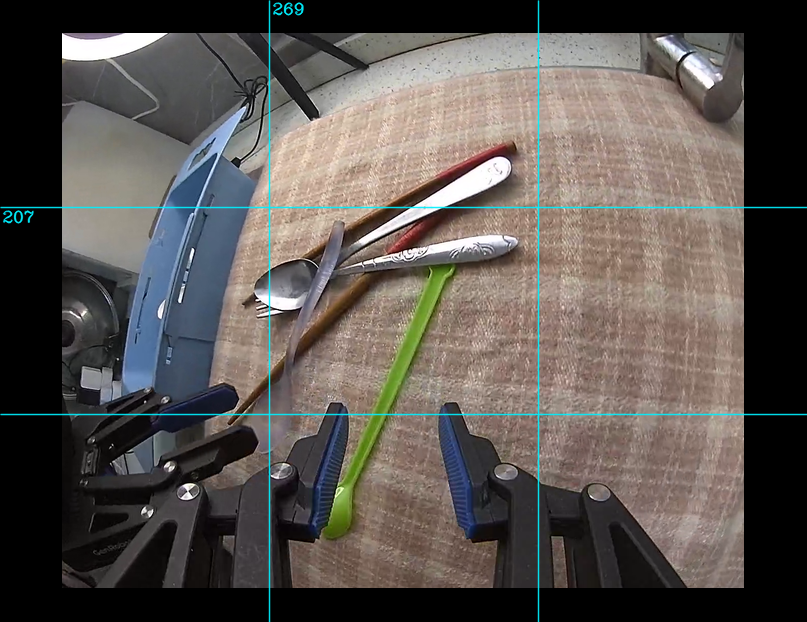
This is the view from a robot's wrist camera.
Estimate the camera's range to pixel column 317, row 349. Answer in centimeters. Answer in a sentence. From the viewpoint of this photo, pixel column 317, row 349 is 18.2 cm away.
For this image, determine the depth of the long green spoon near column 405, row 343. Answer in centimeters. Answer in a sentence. From the viewpoint of this photo, the long green spoon near column 405, row 343 is 15.4 cm away.
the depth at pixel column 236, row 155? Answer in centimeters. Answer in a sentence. The photo places pixel column 236, row 155 at a depth of 41.1 cm.
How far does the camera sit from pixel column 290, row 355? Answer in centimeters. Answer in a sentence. Looking through the camera, pixel column 290, row 355 is about 18.4 cm away.
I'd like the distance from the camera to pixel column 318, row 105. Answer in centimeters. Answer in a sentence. The range from the camera to pixel column 318, row 105 is 33.4 cm.
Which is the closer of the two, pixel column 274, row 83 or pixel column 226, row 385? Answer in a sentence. Out of pixel column 274, row 83 and pixel column 226, row 385, closest to the camera is pixel column 226, row 385.
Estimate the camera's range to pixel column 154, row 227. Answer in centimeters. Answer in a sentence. Along the camera's viewing axis, pixel column 154, row 227 is 44.1 cm out.
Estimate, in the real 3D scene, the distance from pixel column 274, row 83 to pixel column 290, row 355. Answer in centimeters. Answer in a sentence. Between pixel column 274, row 83 and pixel column 290, row 355, the distance is 41.2 cm.
